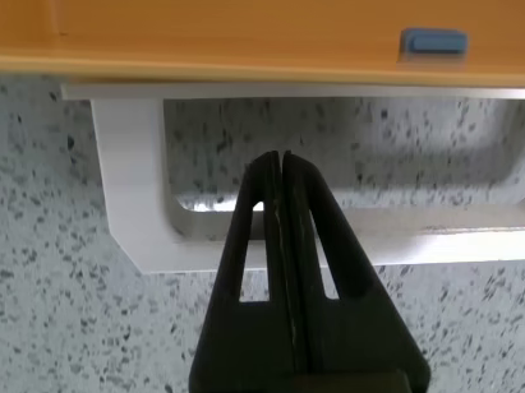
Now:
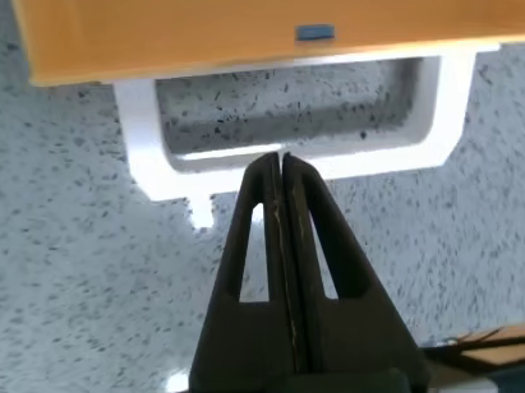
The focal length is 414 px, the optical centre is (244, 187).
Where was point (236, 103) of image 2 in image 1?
hidden
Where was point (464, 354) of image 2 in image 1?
out of view
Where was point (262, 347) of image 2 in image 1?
on the gripper
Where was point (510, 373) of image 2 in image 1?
out of view
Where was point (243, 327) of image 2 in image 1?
on the gripper
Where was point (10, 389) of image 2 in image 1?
out of view
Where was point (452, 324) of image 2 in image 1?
out of view
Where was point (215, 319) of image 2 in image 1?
on the gripper
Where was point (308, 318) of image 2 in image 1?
on the gripper
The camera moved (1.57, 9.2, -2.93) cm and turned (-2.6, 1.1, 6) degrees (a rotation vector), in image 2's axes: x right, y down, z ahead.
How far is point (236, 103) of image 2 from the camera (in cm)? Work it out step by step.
Same point in image 1: hidden, so can't triangulate
Depth ≈ 19.9 cm
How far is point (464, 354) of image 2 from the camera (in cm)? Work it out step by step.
Same point in image 1: out of view, so can't triangulate
Depth ≈ 39.0 cm
